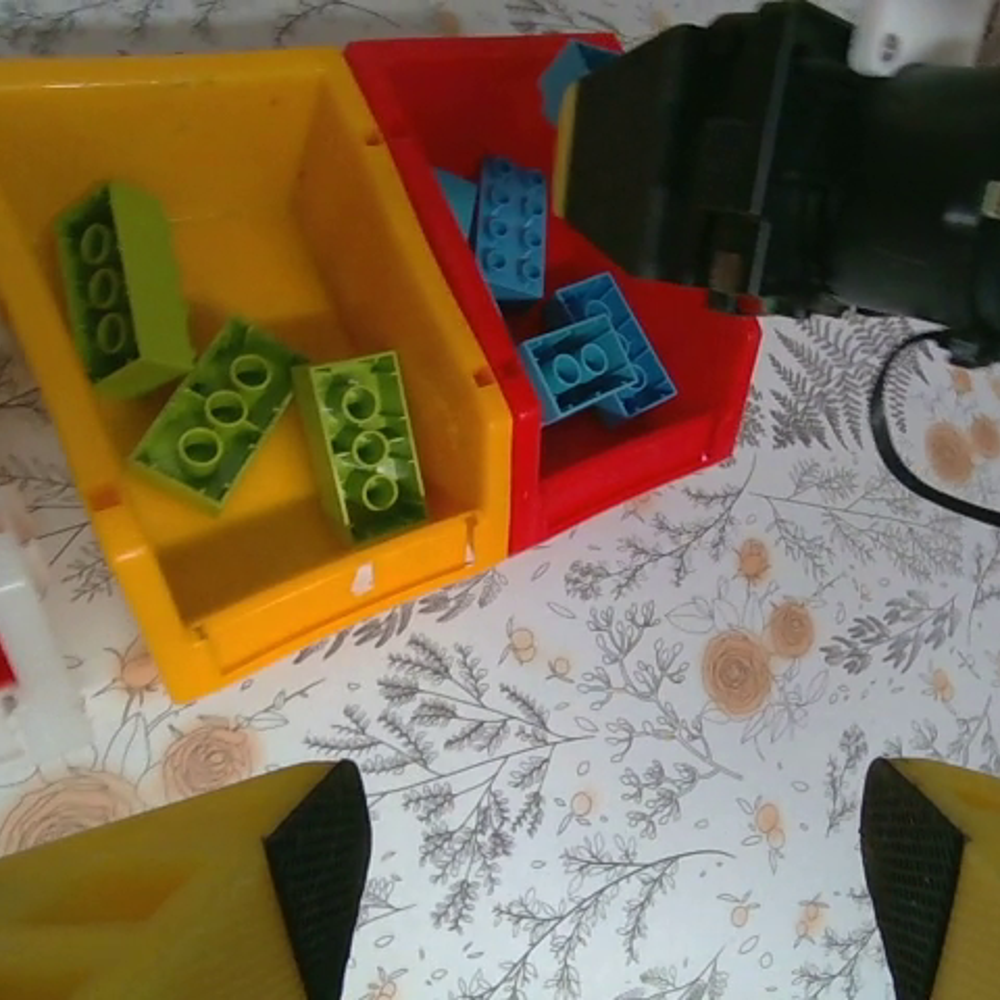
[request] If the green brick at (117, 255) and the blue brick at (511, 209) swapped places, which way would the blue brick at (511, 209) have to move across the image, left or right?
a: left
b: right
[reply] a
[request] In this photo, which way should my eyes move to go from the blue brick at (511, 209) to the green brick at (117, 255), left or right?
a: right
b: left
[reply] b
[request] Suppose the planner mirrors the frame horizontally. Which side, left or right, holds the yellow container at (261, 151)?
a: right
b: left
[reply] a
